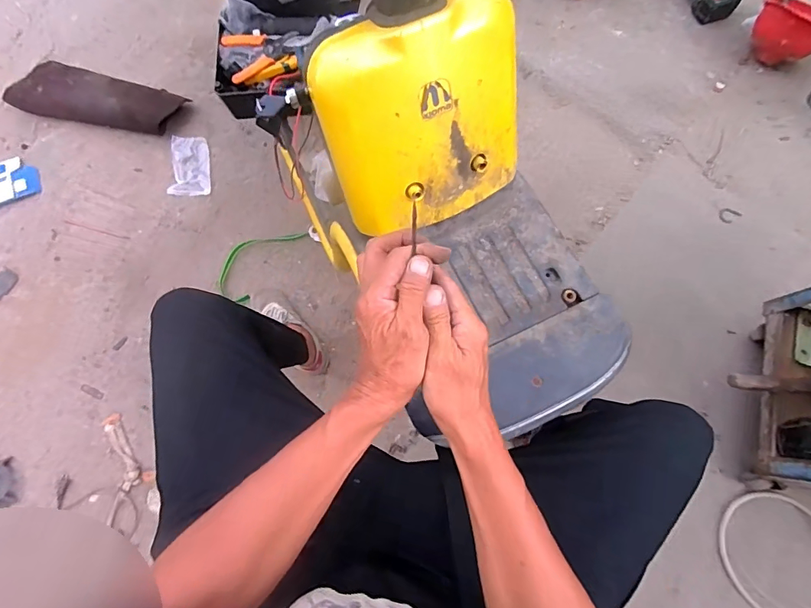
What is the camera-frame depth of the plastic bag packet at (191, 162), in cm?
129.4
